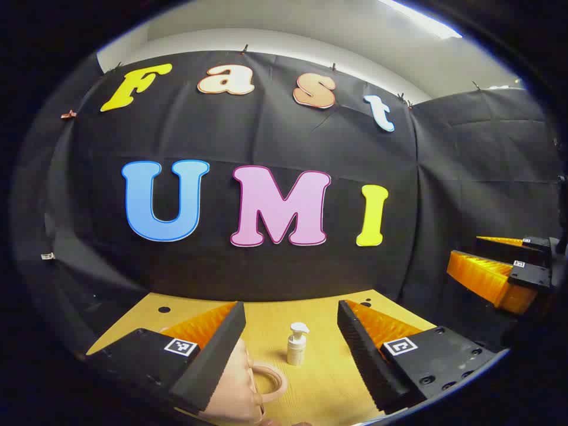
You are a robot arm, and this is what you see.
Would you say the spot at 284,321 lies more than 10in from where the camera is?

Yes.

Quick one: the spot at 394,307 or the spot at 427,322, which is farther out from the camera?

spot at 394,307

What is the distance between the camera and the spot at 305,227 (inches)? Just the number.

27.9

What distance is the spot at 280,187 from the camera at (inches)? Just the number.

27.1

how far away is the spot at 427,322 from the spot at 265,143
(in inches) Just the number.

40.1

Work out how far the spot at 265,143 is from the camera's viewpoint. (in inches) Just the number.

26.4

